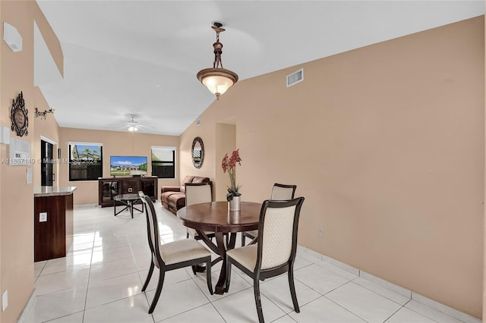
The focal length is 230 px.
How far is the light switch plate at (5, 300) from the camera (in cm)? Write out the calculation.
Edge pixels: (5, 290), (5, 310)
Physical span ≈ 12.8 cm
Span in pixels = 310 - 290 = 20 px
Distance from the camera = focal length * physical span / span in pixels = 230 * 12.8 / 20 = 147.2 cm
